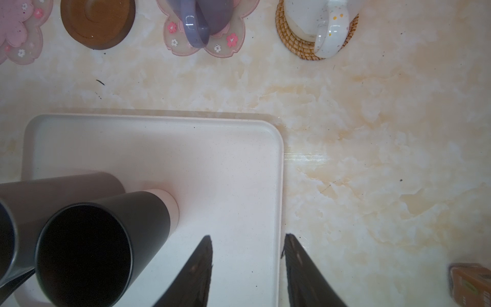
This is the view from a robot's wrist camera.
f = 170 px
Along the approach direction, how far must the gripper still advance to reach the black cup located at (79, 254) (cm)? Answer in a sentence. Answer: In the gripper's forward direction, the gap from the tips to the black cup located at (79, 254) measures 4.5 centimeters.
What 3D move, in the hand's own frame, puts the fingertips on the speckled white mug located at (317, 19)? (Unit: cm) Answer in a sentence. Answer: In the end effector's own frame, reaching the speckled white mug located at (317, 19) takes a move of 7.1 centimeters right, 11.9 centimeters up and 15.0 centimeters forward.
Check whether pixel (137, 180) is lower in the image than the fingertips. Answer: No.
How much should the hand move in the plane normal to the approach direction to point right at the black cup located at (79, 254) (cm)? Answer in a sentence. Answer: To line the gripper up with the black cup located at (79, 254) in its own frame, it should move 16.6 centimeters left and 7.5 centimeters down.
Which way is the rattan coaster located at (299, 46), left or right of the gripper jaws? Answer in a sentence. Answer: Horizontally, the rattan coaster located at (299, 46) is offset from the gripper to the right.
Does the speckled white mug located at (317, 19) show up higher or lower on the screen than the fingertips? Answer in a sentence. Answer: The speckled white mug located at (317, 19) is higher in the frame.
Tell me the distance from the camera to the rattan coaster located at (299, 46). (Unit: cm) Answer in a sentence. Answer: In this image, the depth of the rattan coaster located at (299, 46) is roughly 23.0 centimeters.
